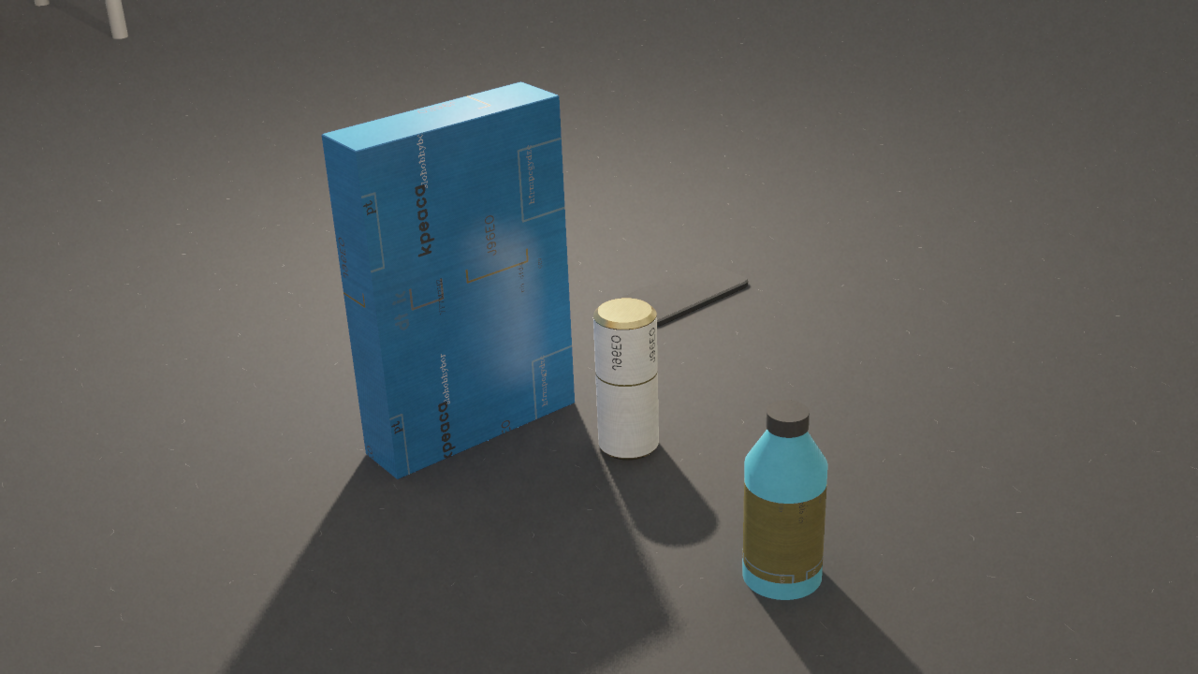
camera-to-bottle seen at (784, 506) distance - 94.1 cm
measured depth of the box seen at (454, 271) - 109.8 cm
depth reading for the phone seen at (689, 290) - 142.5 cm
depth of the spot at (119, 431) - 122.6 cm
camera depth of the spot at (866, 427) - 118.6 cm
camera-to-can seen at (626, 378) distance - 111.0 cm
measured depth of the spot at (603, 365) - 111.4 cm
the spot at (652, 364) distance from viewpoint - 111.7 cm
